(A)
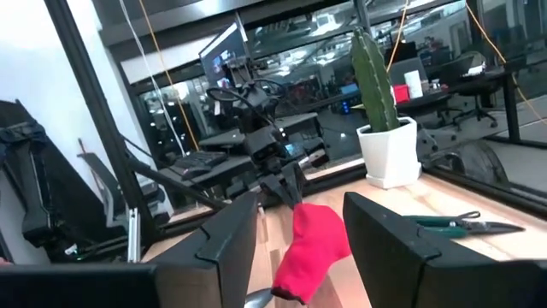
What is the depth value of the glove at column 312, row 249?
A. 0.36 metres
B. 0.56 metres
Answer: A. 0.36 metres
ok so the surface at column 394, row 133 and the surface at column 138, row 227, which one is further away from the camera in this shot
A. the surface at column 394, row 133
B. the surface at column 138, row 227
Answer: B. the surface at column 138, row 227
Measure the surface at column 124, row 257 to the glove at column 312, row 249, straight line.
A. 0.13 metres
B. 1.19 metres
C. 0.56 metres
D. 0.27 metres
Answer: C. 0.56 metres
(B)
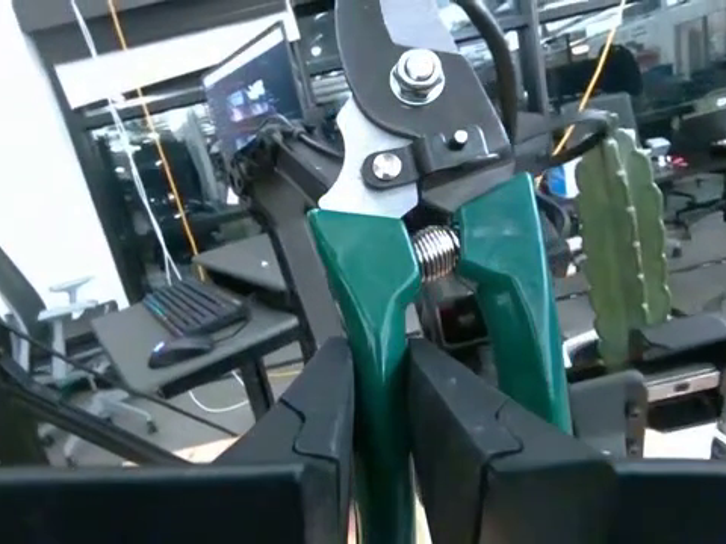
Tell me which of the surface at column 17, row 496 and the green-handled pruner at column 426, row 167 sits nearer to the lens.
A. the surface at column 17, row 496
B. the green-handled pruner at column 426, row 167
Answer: A. the surface at column 17, row 496
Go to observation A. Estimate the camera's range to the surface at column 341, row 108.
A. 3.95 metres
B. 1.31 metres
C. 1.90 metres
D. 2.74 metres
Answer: A. 3.95 metres
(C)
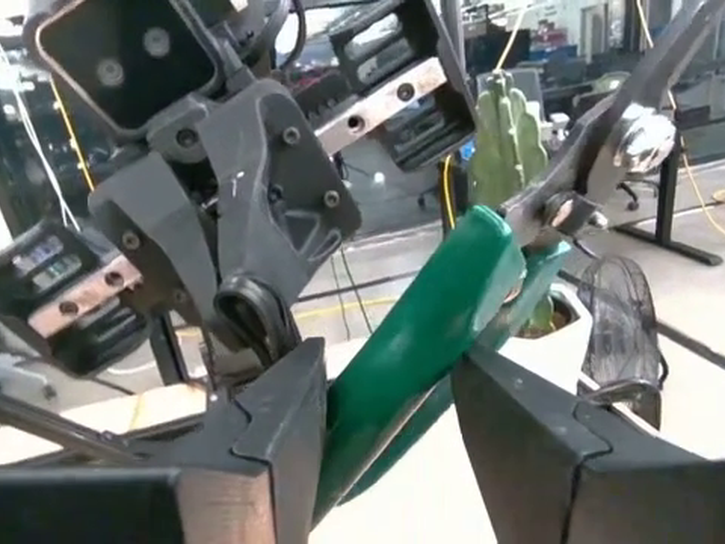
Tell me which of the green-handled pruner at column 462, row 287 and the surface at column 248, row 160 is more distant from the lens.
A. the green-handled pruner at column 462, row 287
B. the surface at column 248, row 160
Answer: B. the surface at column 248, row 160
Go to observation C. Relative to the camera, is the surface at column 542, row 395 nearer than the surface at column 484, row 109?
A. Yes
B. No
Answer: A. Yes
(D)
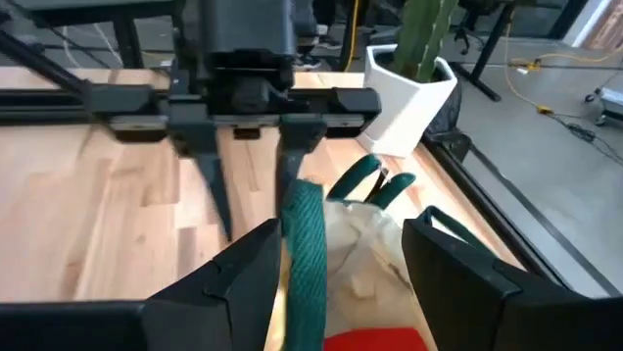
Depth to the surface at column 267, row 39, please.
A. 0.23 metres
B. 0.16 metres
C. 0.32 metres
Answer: B. 0.16 metres
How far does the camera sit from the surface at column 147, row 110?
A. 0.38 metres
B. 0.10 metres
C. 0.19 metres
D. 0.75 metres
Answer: C. 0.19 metres
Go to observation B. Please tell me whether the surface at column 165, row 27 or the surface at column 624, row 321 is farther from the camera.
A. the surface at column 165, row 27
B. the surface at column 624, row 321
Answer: A. the surface at column 165, row 27
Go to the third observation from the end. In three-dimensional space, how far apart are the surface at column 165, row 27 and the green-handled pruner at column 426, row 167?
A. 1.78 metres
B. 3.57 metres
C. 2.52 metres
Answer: B. 3.57 metres
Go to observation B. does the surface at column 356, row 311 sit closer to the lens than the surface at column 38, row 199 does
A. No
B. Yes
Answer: B. Yes
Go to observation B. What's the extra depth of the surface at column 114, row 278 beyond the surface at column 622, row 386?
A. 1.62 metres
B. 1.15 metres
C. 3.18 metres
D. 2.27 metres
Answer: C. 3.18 metres
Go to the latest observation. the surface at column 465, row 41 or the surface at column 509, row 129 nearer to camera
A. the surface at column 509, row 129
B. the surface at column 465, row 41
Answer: A. the surface at column 509, row 129
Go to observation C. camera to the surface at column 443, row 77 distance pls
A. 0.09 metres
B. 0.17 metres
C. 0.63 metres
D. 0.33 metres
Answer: B. 0.17 metres
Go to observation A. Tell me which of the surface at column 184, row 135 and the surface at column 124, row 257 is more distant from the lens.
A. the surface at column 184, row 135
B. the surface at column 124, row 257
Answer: A. the surface at column 184, row 135
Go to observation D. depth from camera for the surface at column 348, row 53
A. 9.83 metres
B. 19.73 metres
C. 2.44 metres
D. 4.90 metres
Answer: C. 2.44 metres
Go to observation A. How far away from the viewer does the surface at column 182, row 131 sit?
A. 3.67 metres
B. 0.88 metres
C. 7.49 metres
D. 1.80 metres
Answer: A. 3.67 metres
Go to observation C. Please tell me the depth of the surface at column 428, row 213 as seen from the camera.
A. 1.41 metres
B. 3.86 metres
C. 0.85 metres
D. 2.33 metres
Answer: B. 3.86 metres
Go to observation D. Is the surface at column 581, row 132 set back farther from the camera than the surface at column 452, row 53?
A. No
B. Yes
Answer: A. No
